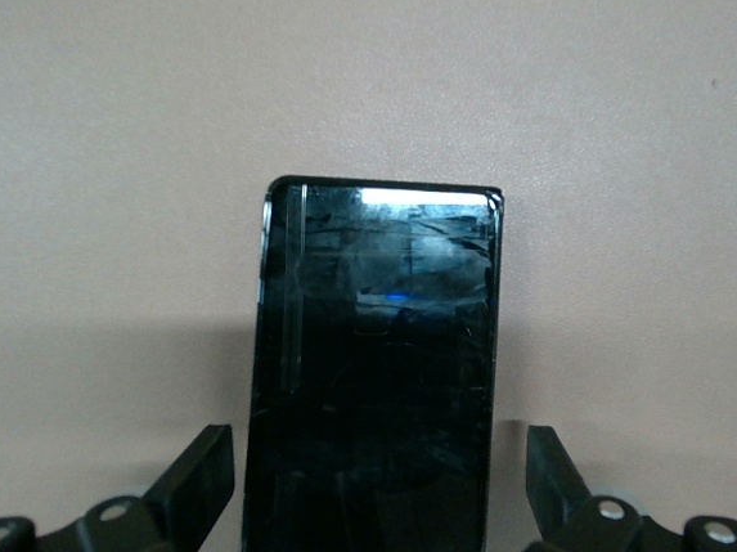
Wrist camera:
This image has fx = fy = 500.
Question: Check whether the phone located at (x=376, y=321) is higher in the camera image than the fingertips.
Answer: Yes.

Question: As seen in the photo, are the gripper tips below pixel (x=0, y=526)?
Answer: No.

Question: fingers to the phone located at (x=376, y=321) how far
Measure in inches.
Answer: Close to 2 in.

